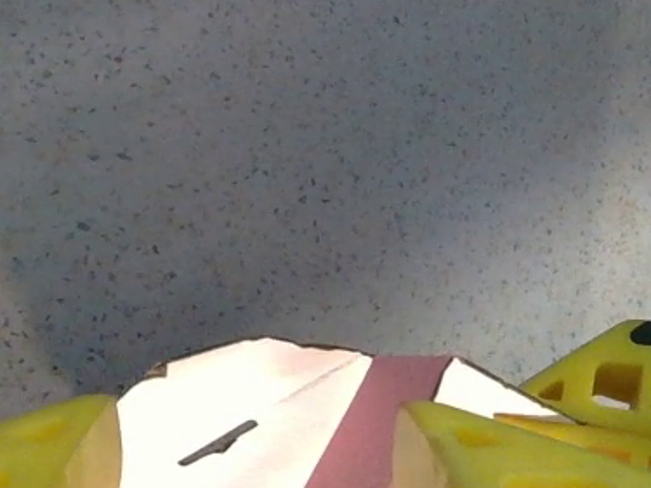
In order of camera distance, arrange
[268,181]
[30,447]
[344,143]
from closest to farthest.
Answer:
1. [30,447]
2. [268,181]
3. [344,143]

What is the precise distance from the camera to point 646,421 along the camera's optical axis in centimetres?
15.4

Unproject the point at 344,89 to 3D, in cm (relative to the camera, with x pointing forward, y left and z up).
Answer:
(31.4, -0.9, 7.2)

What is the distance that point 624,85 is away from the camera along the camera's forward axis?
1.449 ft

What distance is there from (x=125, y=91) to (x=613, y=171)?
1.000ft

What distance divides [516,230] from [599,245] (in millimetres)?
69

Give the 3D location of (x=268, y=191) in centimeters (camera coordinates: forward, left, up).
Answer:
(28.7, 2.5, 2.2)

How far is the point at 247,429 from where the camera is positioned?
148 mm

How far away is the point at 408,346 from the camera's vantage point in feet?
1.063

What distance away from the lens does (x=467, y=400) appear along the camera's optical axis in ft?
0.483

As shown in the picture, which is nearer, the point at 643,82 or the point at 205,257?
the point at 205,257

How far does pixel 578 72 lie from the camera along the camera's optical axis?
417 mm

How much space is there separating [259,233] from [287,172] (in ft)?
0.100

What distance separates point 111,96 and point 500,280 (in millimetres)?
218

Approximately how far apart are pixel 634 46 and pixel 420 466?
1.454 feet

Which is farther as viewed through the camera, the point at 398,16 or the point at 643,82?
the point at 643,82

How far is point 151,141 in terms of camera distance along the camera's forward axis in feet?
0.847

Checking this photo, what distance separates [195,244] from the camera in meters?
0.266

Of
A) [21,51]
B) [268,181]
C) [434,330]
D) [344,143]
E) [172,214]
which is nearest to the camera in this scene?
[21,51]

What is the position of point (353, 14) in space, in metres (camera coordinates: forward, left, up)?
(0.321, -0.013, 0.110)

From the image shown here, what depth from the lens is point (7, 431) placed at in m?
0.077

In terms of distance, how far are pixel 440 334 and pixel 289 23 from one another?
162 mm

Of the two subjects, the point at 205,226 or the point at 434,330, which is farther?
the point at 434,330
